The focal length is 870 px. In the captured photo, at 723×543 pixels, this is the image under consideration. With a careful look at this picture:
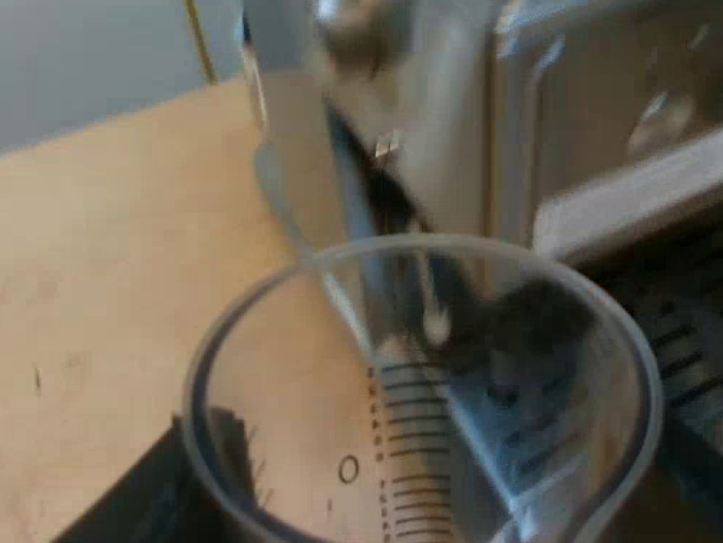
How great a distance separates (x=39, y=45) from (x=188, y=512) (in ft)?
3.275

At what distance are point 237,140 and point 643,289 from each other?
31.7 cm

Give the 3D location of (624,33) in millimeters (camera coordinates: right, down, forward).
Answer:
(58, -53, 193)

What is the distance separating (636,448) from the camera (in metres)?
0.099

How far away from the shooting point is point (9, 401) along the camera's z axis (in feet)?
1.674

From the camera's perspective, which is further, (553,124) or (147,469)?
(553,124)

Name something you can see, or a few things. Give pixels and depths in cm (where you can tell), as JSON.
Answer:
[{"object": "clear measuring glass", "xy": [410, 415]}, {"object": "steel espresso machine", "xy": [553, 101], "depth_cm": 19.9}]

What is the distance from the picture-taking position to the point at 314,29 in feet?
0.861

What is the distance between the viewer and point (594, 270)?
0.462 m

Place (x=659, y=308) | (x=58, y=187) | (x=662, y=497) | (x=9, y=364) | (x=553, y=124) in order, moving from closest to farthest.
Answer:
(x=662, y=497) → (x=553, y=124) → (x=659, y=308) → (x=9, y=364) → (x=58, y=187)

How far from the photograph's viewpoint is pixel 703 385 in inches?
16.30

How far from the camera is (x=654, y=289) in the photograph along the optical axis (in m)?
0.452

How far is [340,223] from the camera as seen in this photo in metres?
0.393

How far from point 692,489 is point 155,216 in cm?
53.7

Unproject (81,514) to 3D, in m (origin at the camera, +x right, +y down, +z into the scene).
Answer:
(-0.146, 0.127, 0.462)

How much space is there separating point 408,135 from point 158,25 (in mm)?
861

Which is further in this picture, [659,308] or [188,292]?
[188,292]

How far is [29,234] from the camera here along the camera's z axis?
1.949ft
